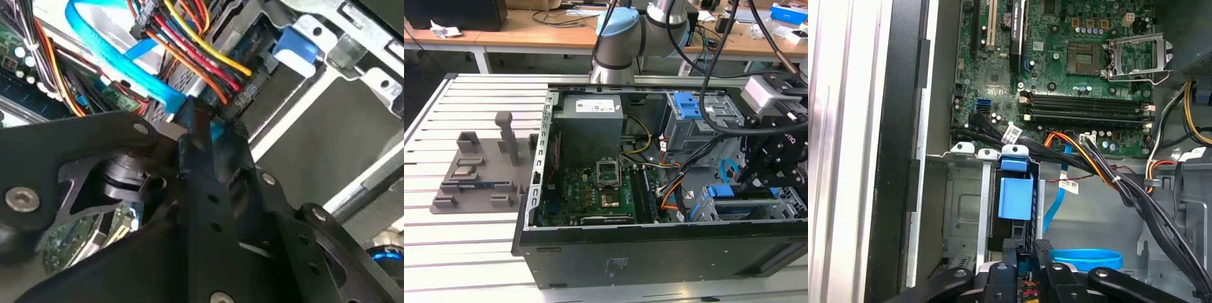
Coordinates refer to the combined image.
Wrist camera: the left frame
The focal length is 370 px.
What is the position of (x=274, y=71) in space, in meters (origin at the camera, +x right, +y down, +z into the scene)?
(0.029, -0.032, 0.146)

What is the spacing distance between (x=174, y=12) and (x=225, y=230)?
0.292 ft

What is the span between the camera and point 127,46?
0.970 feet

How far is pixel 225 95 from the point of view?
149 mm

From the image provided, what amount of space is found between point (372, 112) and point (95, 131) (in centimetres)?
14.8

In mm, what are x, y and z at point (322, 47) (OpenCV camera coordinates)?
(44, -38, 135)

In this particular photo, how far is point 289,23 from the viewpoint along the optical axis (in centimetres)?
13.1

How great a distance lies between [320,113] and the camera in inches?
9.75

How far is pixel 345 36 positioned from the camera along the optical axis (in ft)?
0.46

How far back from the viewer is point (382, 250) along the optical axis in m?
0.41

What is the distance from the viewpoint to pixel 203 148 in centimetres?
11.6

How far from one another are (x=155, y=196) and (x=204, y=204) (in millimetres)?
24

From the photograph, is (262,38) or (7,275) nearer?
(7,275)

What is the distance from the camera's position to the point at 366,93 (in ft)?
0.68

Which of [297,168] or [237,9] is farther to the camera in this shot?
[297,168]

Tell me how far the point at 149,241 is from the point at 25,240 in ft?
0.08

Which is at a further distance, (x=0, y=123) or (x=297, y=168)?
(x=0, y=123)
